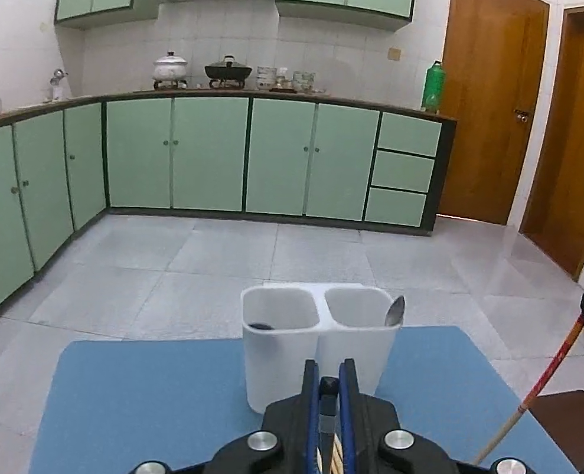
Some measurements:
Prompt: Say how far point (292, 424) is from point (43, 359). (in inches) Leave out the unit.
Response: 51.2

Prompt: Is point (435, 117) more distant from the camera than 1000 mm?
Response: yes

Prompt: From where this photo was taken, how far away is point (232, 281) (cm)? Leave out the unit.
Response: 155.9

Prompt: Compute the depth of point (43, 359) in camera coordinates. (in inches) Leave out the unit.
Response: 38.7

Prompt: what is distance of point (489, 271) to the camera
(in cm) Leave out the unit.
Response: 185.7

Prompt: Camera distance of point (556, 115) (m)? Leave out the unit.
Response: 2.152

